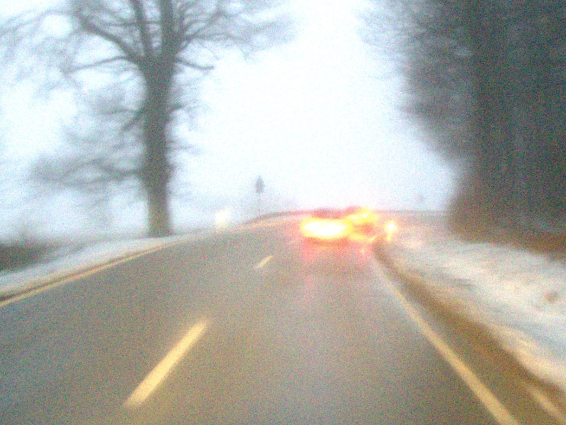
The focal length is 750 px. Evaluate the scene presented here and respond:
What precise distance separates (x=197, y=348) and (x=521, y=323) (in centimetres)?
547

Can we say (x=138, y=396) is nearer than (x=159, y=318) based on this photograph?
Yes

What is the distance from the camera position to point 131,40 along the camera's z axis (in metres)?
37.8

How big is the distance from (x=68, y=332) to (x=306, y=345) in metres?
2.71

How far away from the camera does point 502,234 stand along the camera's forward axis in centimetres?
2643

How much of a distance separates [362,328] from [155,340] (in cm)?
265

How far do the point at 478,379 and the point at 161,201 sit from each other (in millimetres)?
31479

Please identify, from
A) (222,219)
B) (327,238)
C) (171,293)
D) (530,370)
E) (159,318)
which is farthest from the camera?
(222,219)

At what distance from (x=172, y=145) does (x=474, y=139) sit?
49.9 feet

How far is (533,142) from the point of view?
20357 millimetres

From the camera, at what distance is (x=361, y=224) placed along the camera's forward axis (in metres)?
43.9

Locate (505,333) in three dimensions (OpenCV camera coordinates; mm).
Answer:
(2871, 1493, 9574)

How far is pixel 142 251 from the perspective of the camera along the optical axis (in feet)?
68.8

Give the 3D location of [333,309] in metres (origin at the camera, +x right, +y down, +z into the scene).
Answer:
(0.77, 1.41, 11.47)

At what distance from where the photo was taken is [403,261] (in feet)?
72.0

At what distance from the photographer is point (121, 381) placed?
653 centimetres

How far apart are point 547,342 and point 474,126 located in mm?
22900

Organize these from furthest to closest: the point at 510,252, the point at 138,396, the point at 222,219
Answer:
the point at 222,219, the point at 510,252, the point at 138,396

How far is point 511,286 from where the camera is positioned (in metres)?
16.3

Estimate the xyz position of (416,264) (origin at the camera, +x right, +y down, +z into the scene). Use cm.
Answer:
(388, 143, 2163)

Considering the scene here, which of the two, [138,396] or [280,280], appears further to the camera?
[280,280]

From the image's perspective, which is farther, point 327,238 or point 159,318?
point 327,238

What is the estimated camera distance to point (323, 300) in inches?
486
